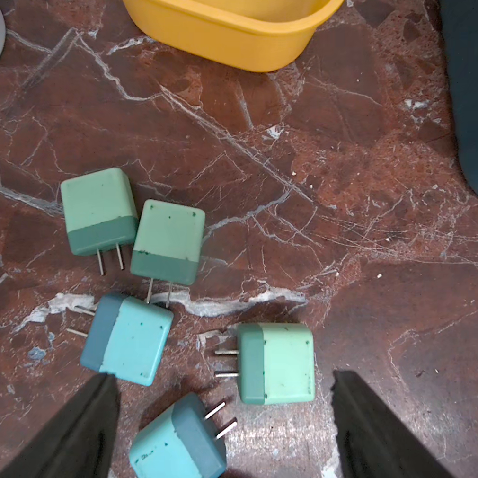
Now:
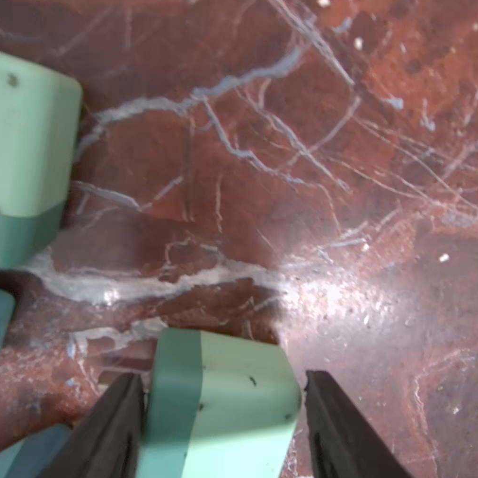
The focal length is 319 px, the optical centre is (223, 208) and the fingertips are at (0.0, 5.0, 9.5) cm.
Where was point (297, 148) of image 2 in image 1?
[294, 230]
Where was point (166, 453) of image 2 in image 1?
[254, 380]
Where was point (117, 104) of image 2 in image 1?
[217, 222]
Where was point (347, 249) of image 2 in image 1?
[328, 275]
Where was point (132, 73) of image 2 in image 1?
[222, 209]
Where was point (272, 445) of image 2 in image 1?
[304, 362]
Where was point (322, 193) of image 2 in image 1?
[310, 249]
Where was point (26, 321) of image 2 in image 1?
[176, 330]
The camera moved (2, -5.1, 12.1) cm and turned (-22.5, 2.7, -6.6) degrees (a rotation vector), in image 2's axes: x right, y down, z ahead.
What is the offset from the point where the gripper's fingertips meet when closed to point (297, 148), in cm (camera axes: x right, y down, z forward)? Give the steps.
In image 1: (294, 230)
Lens distortion: small, but non-square pixels can throw off triangulation
Estimated depth ≈ 10.1 cm
Right of the camera = (x − centre x) × depth ÷ focal length = (297 − 223) × 10.1 ÷ 319 = 2.3 cm
Down from the camera = (y − centre y) × depth ÷ focal length = (148 − 208) × 10.1 ÷ 319 = -1.9 cm
From the fingertips = (right, down, depth) − fingertips = (2.3, -1.9, 10.1) − (0.0, 5.0, 9.5) = (2.3, -6.9, 0.6) cm
Would the fingertips close on that exact spot? no
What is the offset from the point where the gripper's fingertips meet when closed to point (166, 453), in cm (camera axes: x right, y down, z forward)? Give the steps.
In image 1: (254, 380)
Lens distortion: small
With the camera's turn undone = (254, 380) rotated by (22.5, -2.7, 6.6) degrees = (225, 242)
Shift in y = 242 − 453 = -211 px
Pixels from centre = 242 − 208 = 34 px
Depth = (focal length × move down − pixels from centre × move ahead) ÷ shift = (319 × (-5.1) − 34 × 12.1) ÷ (-211) = (-1626.9 − 411.4) ÷ (-211) = -2038.3 ÷ (-211) = 9.7 cm
Right of the camera ≈ -1.7 cm
Down from the camera ≈ 7.0 cm
From the fingertips = (right, down, depth) − fingertips = (-1.7, 7.0, 9.7) − (0.0, 5.0, 9.5) = (-1.7, 2.0, 0.2) cm
Would the fingertips close on that exact spot? maybe
